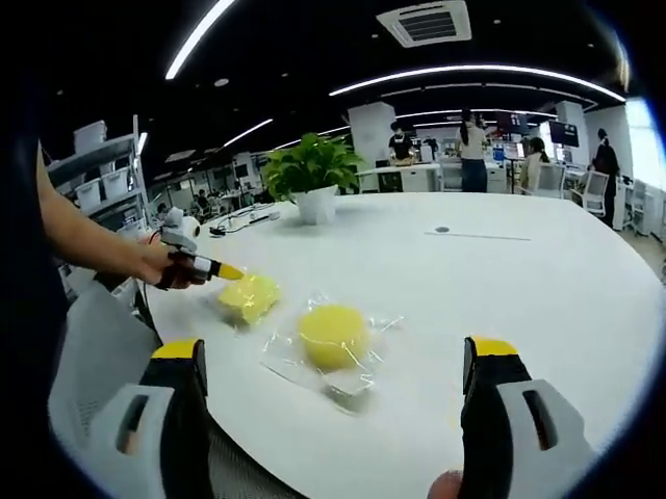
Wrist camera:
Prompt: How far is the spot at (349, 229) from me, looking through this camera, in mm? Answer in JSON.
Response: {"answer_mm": 685}

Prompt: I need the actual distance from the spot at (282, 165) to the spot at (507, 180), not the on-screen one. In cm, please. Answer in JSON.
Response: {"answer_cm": 314.2}

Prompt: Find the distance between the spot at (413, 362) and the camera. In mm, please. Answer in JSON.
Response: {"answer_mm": 205}

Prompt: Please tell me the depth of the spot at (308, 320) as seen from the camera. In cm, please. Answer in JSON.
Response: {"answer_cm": 25.0}

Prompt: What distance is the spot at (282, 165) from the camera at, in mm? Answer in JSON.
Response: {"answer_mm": 707}

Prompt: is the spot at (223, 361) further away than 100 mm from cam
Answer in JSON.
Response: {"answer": true}

